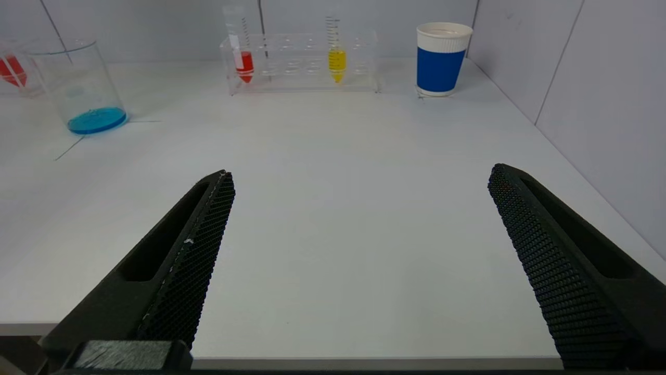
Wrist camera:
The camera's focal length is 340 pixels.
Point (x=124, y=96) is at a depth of 22 inches.
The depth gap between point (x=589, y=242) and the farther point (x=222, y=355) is 5 inches.
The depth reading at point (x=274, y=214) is 13 inches.
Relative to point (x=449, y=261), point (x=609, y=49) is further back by 2 inches.
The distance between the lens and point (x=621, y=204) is 12 inches.
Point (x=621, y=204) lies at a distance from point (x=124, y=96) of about 26 inches.
